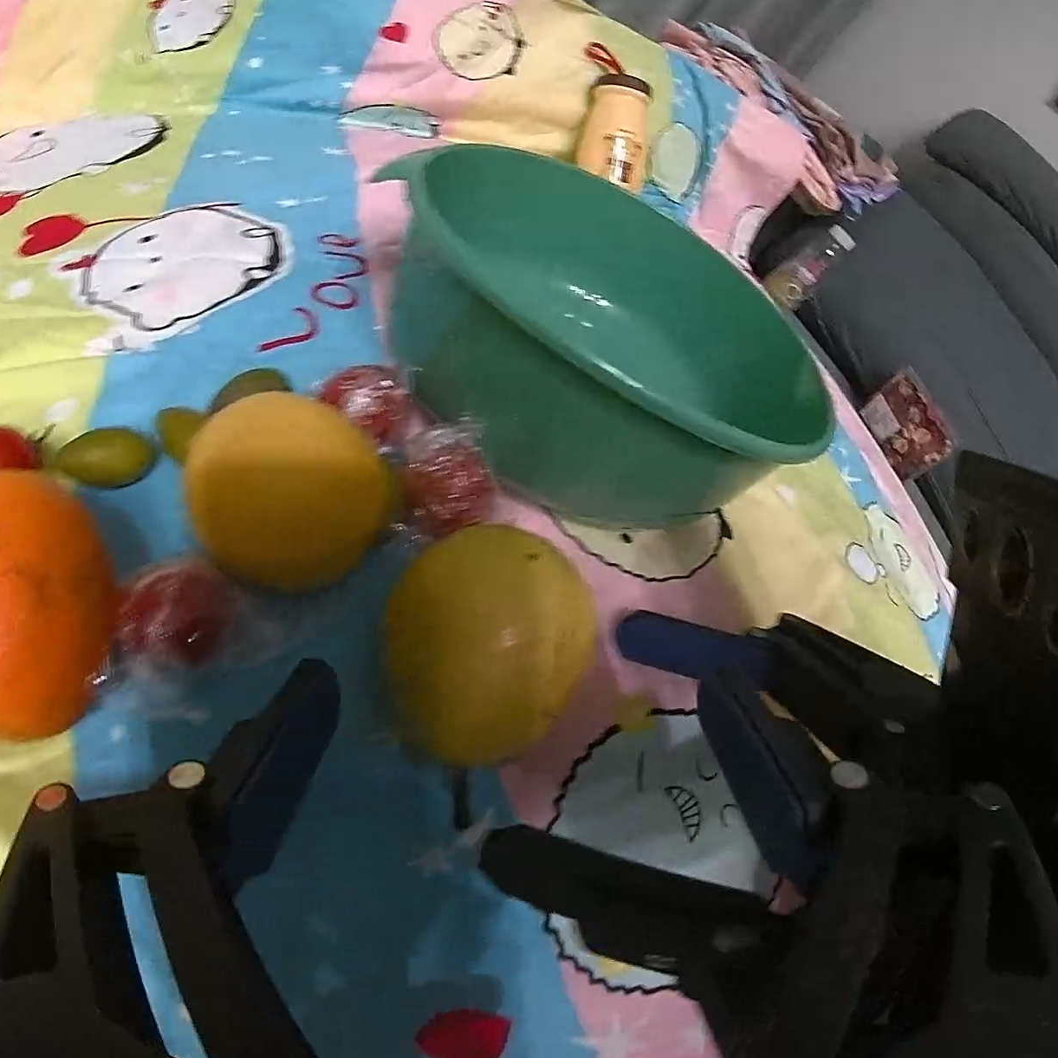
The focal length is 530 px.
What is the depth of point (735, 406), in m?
0.266
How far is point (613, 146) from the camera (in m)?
0.426
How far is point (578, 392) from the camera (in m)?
0.139
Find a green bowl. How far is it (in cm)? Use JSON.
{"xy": [627, 379], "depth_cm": 13.1}
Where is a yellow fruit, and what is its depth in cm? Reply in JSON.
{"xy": [488, 621], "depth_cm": 11.7}
